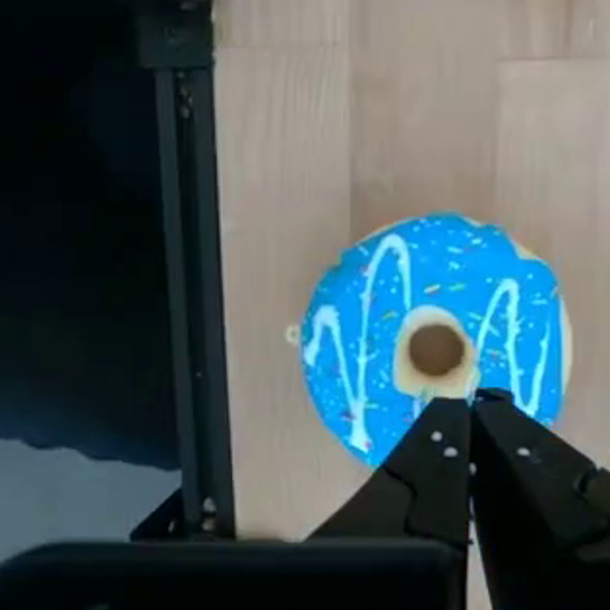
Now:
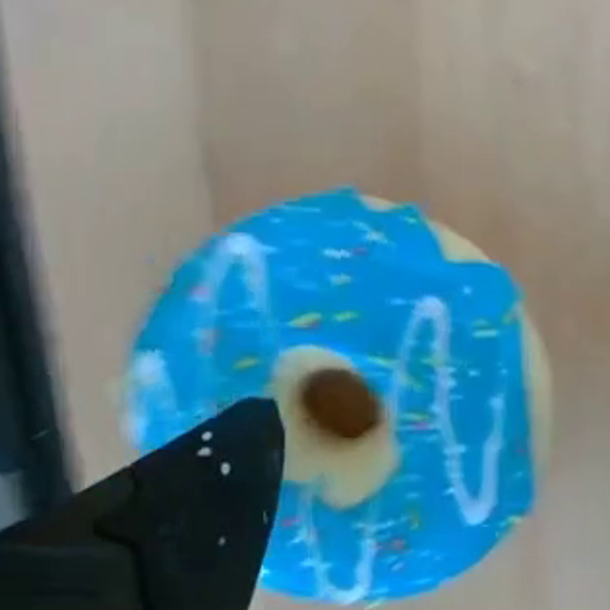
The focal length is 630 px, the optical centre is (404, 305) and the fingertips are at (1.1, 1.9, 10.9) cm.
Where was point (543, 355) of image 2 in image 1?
[569, 321]
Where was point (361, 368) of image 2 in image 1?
[460, 321]
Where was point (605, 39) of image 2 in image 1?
out of view
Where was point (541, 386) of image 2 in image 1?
[567, 338]
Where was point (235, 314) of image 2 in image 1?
[387, 284]
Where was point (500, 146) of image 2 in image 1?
[545, 192]
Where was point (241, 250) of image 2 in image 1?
[393, 244]
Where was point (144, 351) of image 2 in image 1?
[324, 305]
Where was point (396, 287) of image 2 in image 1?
[488, 272]
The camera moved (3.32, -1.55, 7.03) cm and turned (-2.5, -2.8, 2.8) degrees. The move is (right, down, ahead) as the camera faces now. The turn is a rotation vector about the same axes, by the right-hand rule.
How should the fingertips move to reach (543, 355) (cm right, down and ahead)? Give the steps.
Same point in image 1: (569, 321)
Lens distortion: small
Without the rotation = (569, 321) rotated by (2.5, 2.8, -2.8) degrees = (602, 285)
Shift in y = 285 - 355 = -70 px
Pixels from centre = 285 - 305 = -20 px
Depth = (focal length × move down - pixels from centre × move ahead) / shift = (630 × (-1.55) - (-20) × 7.03) / (-70) = (-976.5 - (-140.6)) / (-70) = -835.9 / (-70) = 11.9 cm
Right of the camera = (x - centre x) × depth / focal length = (543 - 404) × 11.9 / 630 = 2.6 cm
Down from the camera = (y - centre y) × depth / focal length = (355 - 305) × 11.9 / 630 = 0.9 cm
From the fingertips = (right, down, depth) - fingertips = (2.6, 0.9, 11.9) - (1.1, 1.9, 10.9) = (1.5, -1.0, 1.0) cm
If I closed now, would that point be between the fingertips? maybe
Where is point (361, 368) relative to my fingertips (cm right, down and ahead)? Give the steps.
Same point in image 1: (460, 321)
Lens distortion: small
Without the rotation = (460, 321) rotated by (2.5, 2.8, -2.8) degrees = (491, 290)
Shift in x = 491 - 361 = 130 px
Pixels from centre = 491 - 404 = 87 px
Depth = (focal length × move right - pixels from centre × move ahead) / shift = (630 × 3.32 - 87 × 7.03) / 130 = (2091.6 - 611.61) / 130 = 1479.99 / 130 = 11.4 cm
Right of the camera = (x - centre x) × depth / focal length = (361 - 404) × 11.4 / 630 = -0.8 cm
Down from the camera = (y - centre y) × depth / focal length = (368 - 305) × 11.4 / 630 = 1.1 cm
From the fingertips = (right, down, depth) - fingertips = (-0.8, 1.1, 11.4) - (1.1, 1.9, 10.9) = (-1.9, -0.8, 0.5) cm
If I closed now, would that point be between the fingertips? maybe
